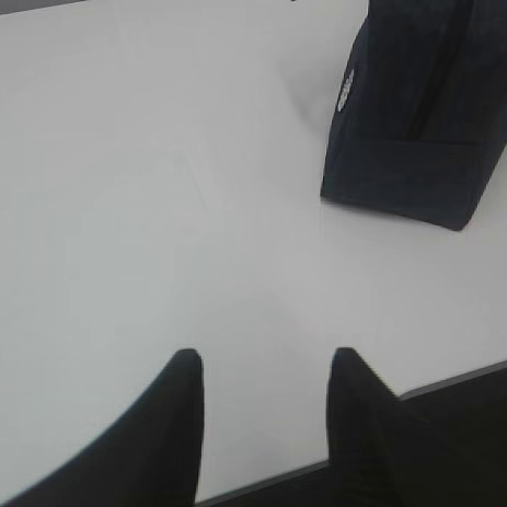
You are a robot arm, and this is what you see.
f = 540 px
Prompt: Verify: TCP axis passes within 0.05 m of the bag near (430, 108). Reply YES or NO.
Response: NO

